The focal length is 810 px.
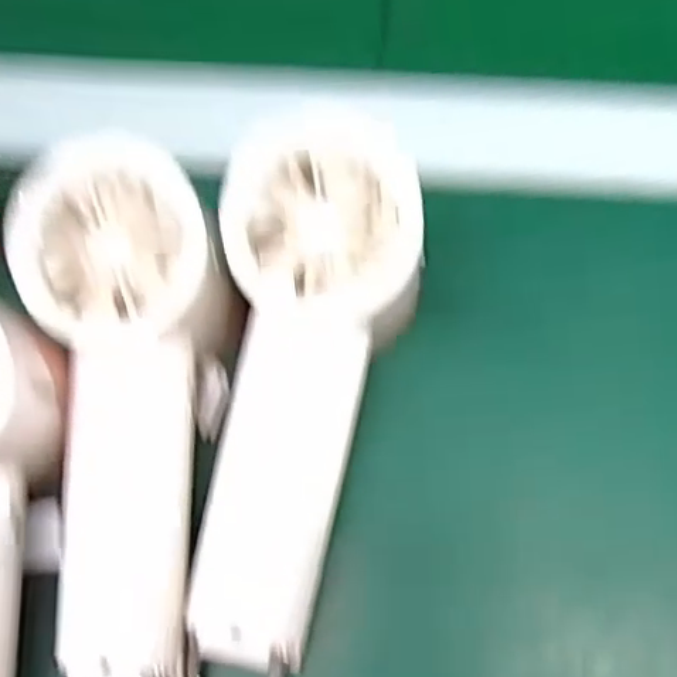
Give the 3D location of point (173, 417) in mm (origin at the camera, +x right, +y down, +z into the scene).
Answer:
(-56, 28, 277)

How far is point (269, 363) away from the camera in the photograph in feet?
0.897

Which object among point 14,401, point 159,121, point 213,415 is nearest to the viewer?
point 14,401

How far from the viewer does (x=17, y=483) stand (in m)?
0.270

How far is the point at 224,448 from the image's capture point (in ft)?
0.895

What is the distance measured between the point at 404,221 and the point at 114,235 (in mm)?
93

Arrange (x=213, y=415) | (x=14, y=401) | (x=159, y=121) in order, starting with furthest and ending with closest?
(x=159, y=121) → (x=213, y=415) → (x=14, y=401)

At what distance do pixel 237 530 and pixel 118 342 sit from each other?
0.073m

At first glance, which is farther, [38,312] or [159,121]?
[159,121]

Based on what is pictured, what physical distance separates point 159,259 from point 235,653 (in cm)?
13.1

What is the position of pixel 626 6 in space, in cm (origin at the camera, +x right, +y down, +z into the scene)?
(14.9, -16.8, 44.6)

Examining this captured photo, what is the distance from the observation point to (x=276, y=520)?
26.4cm

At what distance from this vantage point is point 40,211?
0.887 feet

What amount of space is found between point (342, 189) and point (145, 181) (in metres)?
0.064

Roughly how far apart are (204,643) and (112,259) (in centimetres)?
12.7

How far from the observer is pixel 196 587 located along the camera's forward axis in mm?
263

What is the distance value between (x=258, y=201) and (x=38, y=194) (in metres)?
0.069

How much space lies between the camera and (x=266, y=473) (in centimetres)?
26.8

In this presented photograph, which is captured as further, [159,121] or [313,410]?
[159,121]

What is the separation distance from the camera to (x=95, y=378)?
0.898ft

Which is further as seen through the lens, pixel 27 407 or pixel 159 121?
pixel 159 121

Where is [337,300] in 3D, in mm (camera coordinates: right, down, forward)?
(0, -11, 269)

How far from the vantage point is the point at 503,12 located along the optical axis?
449mm
